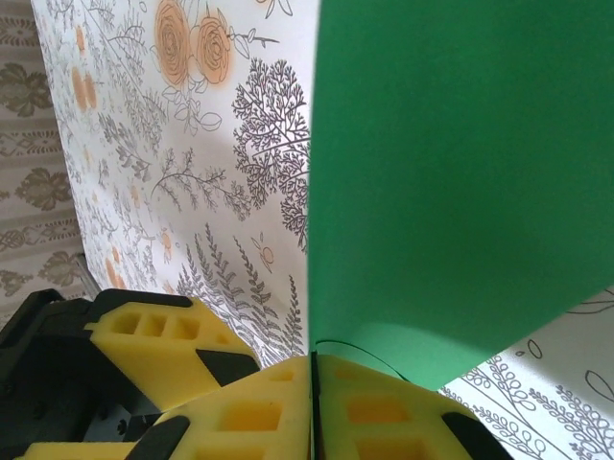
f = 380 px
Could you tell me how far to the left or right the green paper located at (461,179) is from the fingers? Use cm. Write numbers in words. right by three centimetres
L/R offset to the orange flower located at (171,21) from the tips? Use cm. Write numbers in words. left by seven centimetres
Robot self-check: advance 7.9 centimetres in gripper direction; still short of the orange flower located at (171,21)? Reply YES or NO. YES
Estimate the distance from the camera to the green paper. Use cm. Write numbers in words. eight centimetres
